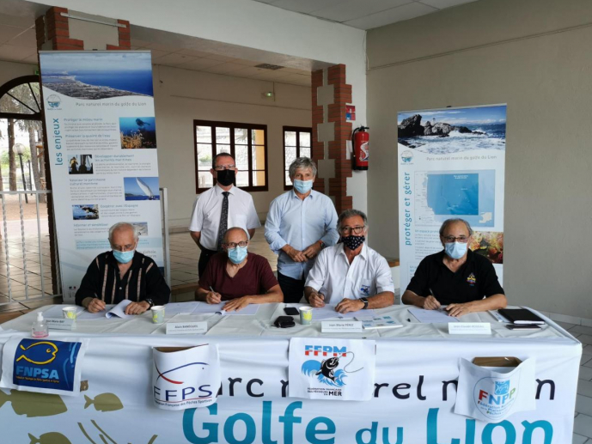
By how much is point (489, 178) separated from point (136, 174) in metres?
2.70

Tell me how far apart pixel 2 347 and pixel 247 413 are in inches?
44.7

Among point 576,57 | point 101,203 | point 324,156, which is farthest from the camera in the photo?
point 324,156

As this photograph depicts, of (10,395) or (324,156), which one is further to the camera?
(324,156)

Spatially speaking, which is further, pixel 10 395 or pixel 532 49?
pixel 532 49

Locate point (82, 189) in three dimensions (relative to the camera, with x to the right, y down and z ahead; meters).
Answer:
(-1.58, -0.24, 3.57)

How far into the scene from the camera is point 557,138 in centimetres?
448

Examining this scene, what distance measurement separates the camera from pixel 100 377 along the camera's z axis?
2.12 metres

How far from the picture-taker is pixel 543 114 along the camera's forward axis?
15.0ft

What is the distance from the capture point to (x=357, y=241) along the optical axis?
109 inches

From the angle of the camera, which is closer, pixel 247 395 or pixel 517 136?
pixel 247 395

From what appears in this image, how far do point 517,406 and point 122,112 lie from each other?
3.15m

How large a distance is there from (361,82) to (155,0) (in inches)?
106

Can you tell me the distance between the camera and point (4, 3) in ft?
11.9

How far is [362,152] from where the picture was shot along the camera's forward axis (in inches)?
233

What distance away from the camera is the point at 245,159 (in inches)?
418

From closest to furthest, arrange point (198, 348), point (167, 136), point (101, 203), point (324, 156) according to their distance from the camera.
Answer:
point (198, 348) → point (101, 203) → point (324, 156) → point (167, 136)

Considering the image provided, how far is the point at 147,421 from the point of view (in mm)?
2126

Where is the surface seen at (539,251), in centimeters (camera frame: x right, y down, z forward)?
(236, 28, 468)

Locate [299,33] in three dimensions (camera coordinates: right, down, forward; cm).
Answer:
(4, -210, 540)

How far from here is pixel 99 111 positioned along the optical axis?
3.56 meters

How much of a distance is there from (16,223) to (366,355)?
978cm

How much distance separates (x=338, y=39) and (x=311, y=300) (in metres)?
4.10
